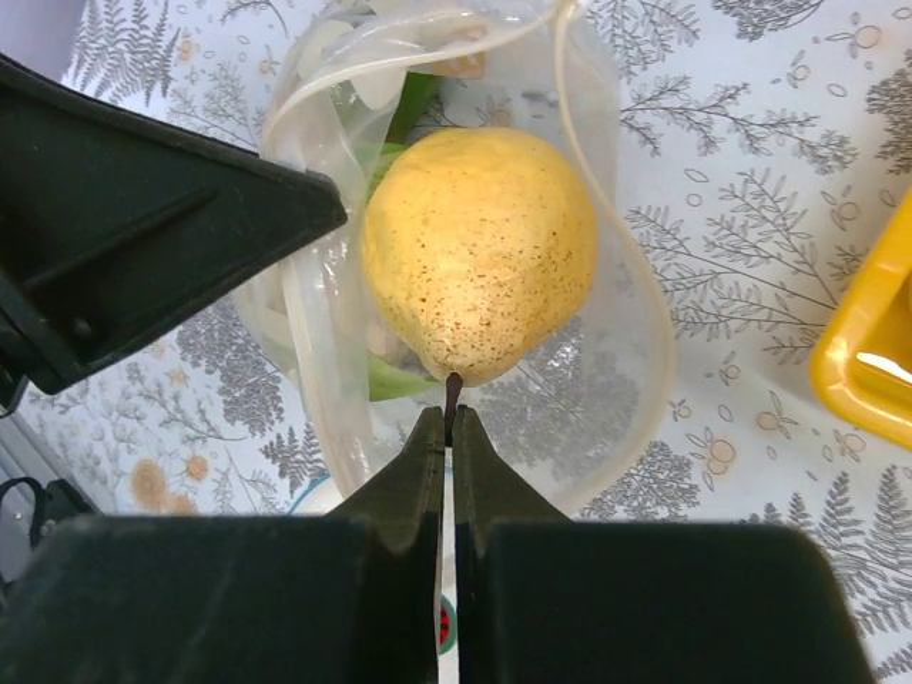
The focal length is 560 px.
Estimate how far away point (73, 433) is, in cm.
46.3
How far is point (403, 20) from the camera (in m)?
0.16
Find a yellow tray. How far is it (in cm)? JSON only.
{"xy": [862, 355], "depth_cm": 19.1}
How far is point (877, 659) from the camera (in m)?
0.24
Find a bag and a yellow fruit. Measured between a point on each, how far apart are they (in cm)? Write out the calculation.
Bag: pixel (572, 416), depth ≈ 28.9 cm
Yellow fruit: pixel (479, 241), depth ≈ 14.5 cm
Offset in the image plane ≈ 8.3 cm
Depth offset = 28.9 − 14.5 = 14.4 cm
Distance = √(offset in the image plane² + depth offset²) = √(8.3² + 14.4²) = 16.6 cm
